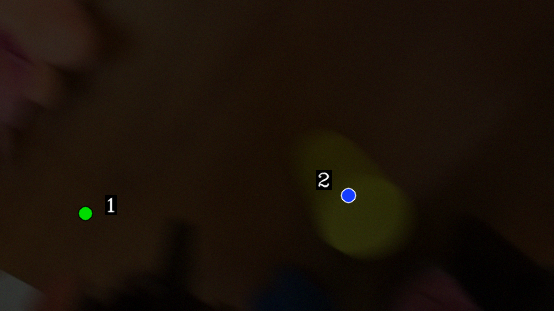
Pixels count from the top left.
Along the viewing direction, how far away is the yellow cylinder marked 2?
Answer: 154 millimetres.
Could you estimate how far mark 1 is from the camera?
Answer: 222 millimetres.
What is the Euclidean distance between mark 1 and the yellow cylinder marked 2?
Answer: 135 millimetres.
